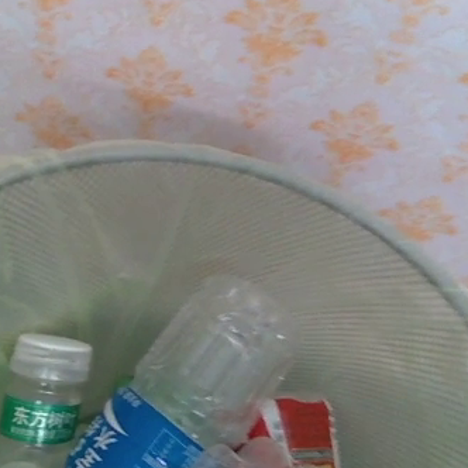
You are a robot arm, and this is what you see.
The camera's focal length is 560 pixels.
With respect to the red label @ x=299, y=433, the fingertips show up on the left side of the frame.
To line up with the gripper, the green-label bottle @ x=40, y=406 must be moved to the right in this image.
Gripper direction (vertical, image) to get away from the red label @ x=299, y=433: up.
